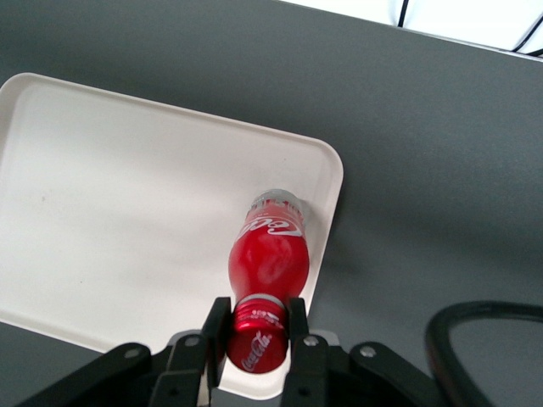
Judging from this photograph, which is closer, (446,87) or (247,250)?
(247,250)

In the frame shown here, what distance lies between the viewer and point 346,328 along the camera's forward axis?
1.101 ft

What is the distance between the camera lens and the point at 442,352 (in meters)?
0.323

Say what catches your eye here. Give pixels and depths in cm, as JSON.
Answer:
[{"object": "bottle", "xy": [266, 263], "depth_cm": 17.9}]

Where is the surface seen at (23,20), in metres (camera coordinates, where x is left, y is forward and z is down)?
(0.288, 0.371, -0.210)

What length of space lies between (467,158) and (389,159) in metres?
0.078

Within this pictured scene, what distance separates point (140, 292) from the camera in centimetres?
35.3

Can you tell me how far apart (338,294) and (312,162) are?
140mm

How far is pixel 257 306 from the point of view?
0.140 meters

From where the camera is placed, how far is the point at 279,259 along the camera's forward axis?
182mm

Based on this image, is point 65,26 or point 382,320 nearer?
point 382,320

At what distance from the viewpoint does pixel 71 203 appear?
0.363 m

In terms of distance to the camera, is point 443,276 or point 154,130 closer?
point 443,276

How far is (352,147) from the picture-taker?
13.35 inches

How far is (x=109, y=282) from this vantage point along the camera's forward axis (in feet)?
1.170

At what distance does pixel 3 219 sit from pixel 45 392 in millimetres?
374

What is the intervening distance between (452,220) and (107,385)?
13.00 inches

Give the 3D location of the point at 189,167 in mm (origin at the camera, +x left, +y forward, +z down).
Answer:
(93, 353, -39)
